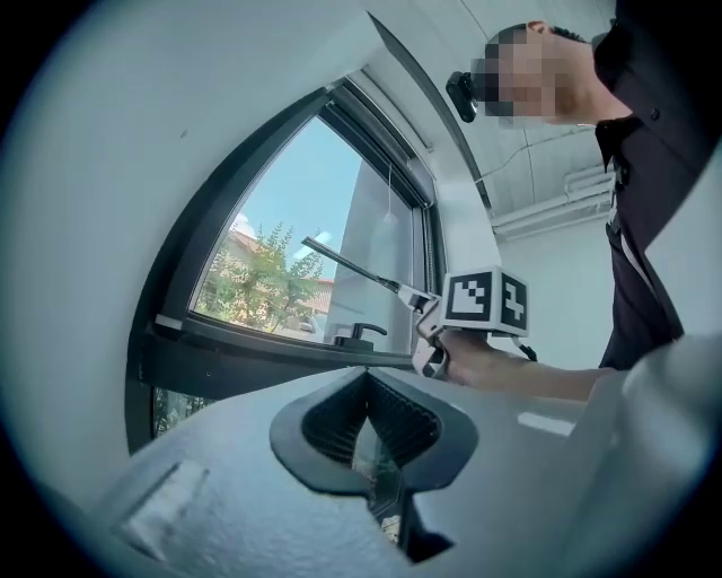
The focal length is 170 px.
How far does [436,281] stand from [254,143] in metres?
0.711

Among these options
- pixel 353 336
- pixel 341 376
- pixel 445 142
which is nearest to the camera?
pixel 341 376

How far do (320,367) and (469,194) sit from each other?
0.976 m

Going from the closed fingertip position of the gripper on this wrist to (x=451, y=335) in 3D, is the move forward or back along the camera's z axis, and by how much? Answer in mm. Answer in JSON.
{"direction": "forward", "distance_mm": 76}

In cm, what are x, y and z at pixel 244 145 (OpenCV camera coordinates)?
(-18.7, -21.9, 18.7)

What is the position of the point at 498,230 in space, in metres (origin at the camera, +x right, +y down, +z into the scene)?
(1.609, -0.648, 1.680)

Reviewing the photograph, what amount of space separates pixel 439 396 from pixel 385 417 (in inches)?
1.43

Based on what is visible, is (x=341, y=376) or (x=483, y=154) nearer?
(x=341, y=376)

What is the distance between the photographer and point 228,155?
0.165 m

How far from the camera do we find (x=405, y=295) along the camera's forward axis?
0.284 metres

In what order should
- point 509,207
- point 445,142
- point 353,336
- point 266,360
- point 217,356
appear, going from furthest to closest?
point 509,207
point 445,142
point 353,336
point 266,360
point 217,356

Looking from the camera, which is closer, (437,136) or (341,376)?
(341,376)

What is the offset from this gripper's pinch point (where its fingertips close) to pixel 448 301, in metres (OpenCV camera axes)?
(0.089, -0.034, 0.072)

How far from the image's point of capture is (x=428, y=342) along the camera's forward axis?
199 millimetres

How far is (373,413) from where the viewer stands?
0.093 m

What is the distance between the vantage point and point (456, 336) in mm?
184

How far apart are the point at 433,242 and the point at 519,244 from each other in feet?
6.567

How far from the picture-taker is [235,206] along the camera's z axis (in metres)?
0.205

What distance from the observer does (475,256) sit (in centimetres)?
62.6

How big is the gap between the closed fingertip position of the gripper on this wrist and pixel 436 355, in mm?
131

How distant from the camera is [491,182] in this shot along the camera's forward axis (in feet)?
4.339

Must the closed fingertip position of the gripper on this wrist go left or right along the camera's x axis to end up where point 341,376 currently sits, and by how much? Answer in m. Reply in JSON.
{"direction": "left", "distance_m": 0.021}

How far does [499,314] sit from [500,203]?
2.254 m

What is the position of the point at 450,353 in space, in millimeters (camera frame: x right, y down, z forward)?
(107, 85, 188)

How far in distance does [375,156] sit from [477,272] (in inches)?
26.70

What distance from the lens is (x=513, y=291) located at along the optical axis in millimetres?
139

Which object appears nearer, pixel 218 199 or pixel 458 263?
pixel 218 199
